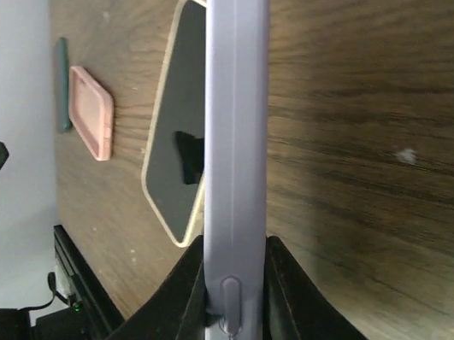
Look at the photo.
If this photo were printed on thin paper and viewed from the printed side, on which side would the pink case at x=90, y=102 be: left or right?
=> left
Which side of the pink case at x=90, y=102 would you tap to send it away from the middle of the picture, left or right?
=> right
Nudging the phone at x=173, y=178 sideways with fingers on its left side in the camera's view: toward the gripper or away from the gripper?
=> toward the gripper
